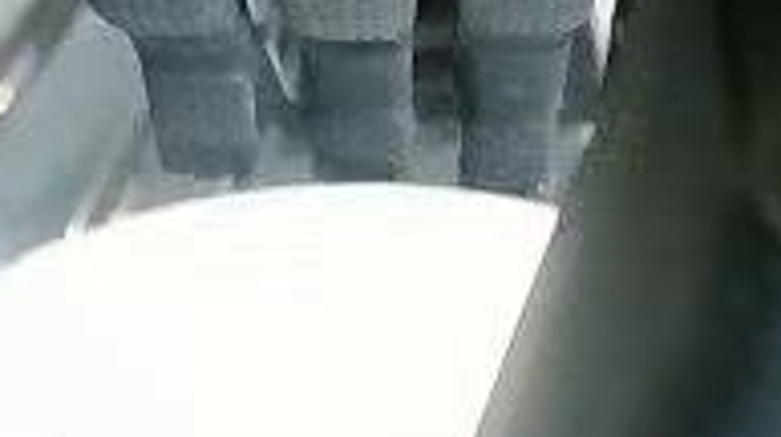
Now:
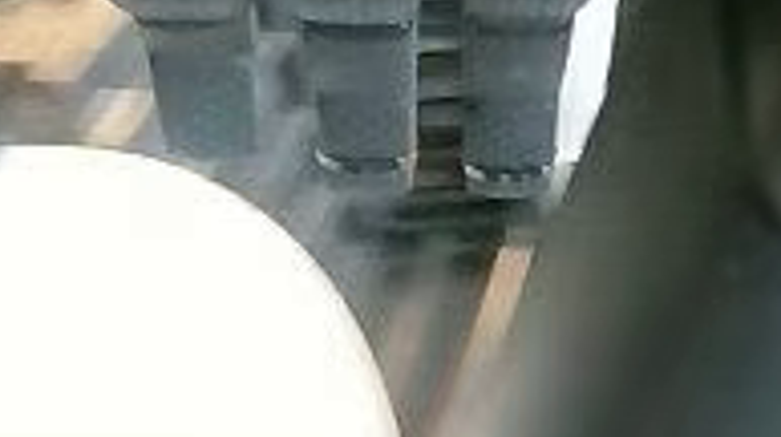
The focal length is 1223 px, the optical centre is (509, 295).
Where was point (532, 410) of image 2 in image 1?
on the gripper
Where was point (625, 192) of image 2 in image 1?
on the gripper
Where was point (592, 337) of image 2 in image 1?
on the gripper
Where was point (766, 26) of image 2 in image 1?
on the gripper
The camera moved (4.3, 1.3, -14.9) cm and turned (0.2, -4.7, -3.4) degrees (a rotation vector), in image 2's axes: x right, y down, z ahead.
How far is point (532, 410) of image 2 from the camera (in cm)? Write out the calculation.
Same point in image 1: it moves with the camera, so can't triangulate
Estimated depth ≈ 6.2 cm
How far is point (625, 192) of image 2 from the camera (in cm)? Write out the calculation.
Same point in image 1: it moves with the camera, so can't triangulate
Estimated depth ≈ 5.8 cm
